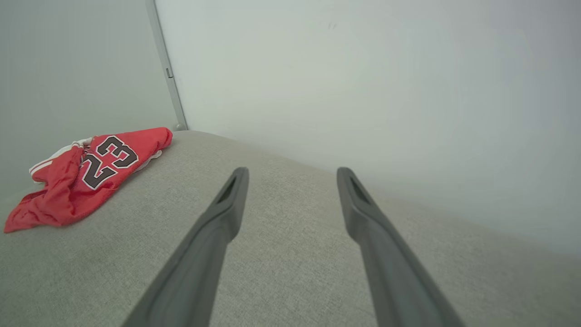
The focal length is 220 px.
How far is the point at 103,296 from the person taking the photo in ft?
0.71

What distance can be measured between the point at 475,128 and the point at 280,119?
0.45m

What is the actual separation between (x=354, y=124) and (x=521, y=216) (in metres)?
0.37

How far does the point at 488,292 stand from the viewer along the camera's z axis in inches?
8.58

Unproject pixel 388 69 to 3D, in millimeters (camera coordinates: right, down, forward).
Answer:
(200, -184, 438)

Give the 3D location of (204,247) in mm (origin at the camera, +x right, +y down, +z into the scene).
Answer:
(-26, 27, 68)

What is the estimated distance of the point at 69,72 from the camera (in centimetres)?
61.6

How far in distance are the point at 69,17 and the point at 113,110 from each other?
11.13 inches

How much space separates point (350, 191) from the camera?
0.286ft

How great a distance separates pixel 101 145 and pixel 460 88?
0.67 m

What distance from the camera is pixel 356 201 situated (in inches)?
3.24

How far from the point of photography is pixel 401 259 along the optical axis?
0.06 meters

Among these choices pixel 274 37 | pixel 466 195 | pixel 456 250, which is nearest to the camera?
pixel 456 250

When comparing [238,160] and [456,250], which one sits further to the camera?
[238,160]

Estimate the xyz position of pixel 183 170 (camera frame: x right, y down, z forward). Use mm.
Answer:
(-202, 18, 419)

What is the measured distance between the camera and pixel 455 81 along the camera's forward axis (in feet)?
1.26

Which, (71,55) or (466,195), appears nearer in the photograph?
(466,195)

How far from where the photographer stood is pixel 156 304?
52 mm

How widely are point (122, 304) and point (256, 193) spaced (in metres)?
0.20

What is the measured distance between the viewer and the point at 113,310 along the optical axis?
206mm

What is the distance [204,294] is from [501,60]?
1.652ft

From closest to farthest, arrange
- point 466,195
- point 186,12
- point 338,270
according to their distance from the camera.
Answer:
point 338,270
point 466,195
point 186,12

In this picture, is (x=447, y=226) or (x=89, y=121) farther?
(x=89, y=121)
